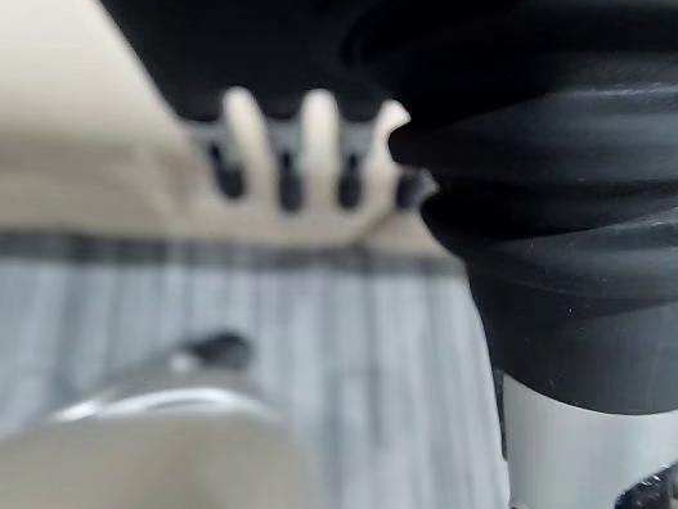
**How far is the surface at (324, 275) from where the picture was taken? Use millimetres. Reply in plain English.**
The camera sees the surface at (324, 275) at a depth of 680 millimetres.

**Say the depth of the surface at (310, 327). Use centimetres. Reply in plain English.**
Along the camera's viewing axis, the surface at (310, 327) is 64.5 centimetres out.

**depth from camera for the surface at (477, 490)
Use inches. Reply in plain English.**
The camera sees the surface at (477, 490) at a depth of 24.5 inches.

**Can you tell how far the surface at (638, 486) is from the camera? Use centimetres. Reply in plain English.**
From the viewpoint of this photo, the surface at (638, 486) is 9.5 centimetres away.

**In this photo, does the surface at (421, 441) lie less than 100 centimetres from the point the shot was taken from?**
Yes

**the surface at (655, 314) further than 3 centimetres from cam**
Yes

